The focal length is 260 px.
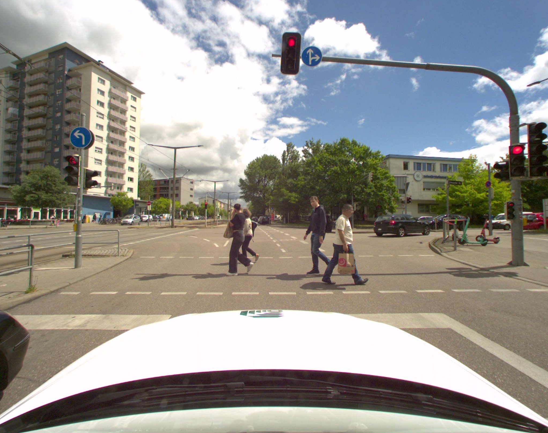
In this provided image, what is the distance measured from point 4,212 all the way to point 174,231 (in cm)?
3921

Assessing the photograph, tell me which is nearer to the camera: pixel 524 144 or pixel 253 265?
pixel 253 265

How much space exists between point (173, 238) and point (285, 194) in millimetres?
28989

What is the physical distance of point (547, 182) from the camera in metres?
19.1

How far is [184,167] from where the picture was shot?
2843cm

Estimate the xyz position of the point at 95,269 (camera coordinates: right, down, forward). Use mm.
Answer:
(-4696, 1384, 6588)

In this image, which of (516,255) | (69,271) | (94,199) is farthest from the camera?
(94,199)

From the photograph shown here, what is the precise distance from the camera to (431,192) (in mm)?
41852

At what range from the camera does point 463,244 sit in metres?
11.2

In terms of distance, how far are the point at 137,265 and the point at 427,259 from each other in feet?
29.0

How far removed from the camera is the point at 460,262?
8.00 meters

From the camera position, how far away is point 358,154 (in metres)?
35.9

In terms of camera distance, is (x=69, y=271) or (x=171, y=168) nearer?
(x=69, y=271)

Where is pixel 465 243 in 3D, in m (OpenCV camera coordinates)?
(7.95, 1.12, 11.48)

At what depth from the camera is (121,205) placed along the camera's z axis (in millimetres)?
45148

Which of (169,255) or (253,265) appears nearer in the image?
(253,265)

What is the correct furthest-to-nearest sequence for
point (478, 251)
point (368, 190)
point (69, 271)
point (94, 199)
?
point (94, 199), point (368, 190), point (478, 251), point (69, 271)

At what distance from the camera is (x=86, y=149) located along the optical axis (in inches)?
276

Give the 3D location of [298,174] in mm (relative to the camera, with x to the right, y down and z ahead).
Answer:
(4409, -7808, 48686)

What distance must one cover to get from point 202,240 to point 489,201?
3833cm

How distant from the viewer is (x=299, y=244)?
13198 millimetres

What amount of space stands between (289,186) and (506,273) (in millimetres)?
40729

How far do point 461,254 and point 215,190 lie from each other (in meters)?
55.2
